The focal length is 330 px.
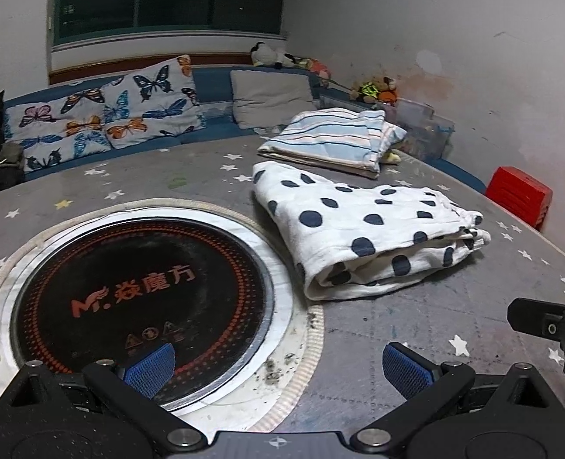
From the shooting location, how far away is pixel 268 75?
1.99 metres

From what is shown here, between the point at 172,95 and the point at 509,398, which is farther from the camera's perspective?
the point at 172,95

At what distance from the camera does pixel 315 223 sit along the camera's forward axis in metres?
0.27

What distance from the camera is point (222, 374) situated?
0.19 m

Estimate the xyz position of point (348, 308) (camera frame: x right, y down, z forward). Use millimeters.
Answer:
(53, 63, 252)

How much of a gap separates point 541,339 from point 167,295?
0.36 metres

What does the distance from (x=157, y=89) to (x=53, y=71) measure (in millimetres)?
838

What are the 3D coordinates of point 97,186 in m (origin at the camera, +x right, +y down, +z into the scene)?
(-0.255, -0.066, 0.399)

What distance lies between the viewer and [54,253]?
274 mm

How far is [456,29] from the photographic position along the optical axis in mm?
1437

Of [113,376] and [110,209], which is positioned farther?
[110,209]

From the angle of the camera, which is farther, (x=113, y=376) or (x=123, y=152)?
(x=123, y=152)

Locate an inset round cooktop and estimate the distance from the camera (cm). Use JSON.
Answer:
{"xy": [146, 304], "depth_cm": 23.7}

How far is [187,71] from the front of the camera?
169.3cm

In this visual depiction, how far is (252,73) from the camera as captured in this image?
194.3 centimetres

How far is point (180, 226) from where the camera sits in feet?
1.10

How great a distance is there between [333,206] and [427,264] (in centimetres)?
10.5

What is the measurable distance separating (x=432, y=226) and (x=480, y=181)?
1619mm
